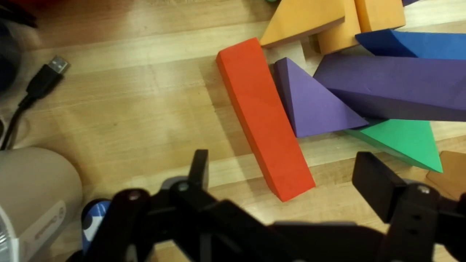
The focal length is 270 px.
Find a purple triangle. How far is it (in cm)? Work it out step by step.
Position in the image: (316, 102)
Endpoints: (292, 128), (326, 88)
Size in pixels = sqrt((326 - 292)^2 + (128 - 88)^2) = 52 px
Real size ≈ 4.9 cm
Distance = focal length * real size / size in pixels = 270 * 4.9 / 52 = 25.4 cm
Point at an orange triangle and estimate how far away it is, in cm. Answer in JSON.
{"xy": [305, 19], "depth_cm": 22.0}
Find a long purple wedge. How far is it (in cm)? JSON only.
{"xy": [397, 85], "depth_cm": 21.2}
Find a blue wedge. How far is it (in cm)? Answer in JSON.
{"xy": [433, 44], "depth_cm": 23.4}
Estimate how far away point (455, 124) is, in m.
0.314
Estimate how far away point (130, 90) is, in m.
0.256
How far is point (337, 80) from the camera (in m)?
0.256
